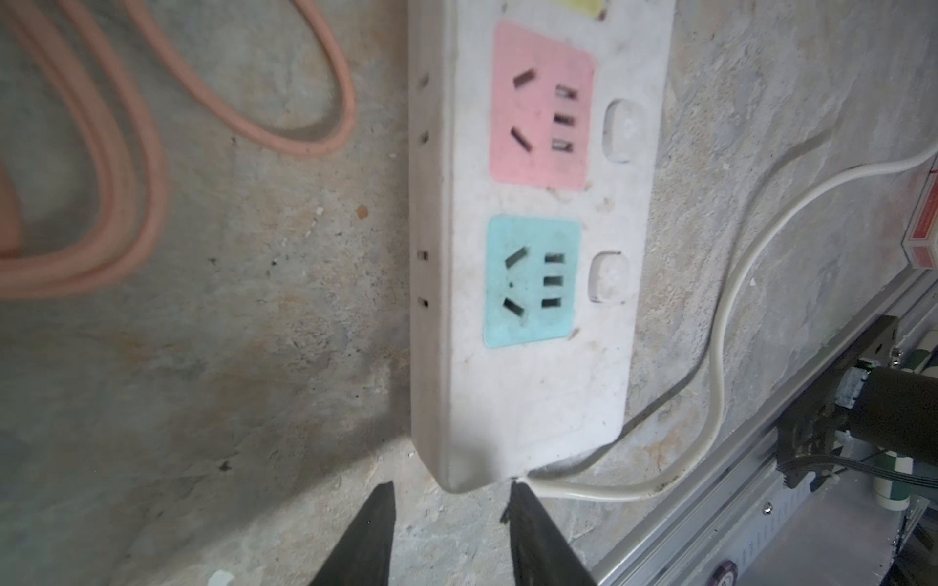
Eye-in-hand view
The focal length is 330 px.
Question: Approach-axis distance from fingertips to the power strip at (535,92), please.
Options: 2.3 cm | 3.9 cm
Answer: 3.9 cm

Question: Gripper needs to go left or right to reach the power strip at (535,92)?
Options: right | left
Answer: right

Question: Where does the power strip at (535,92) lie vertically with respect to the gripper's line of approach, according to the wrist camera?
Options: up by 9.7 cm | down by 9.7 cm
Answer: up by 9.7 cm

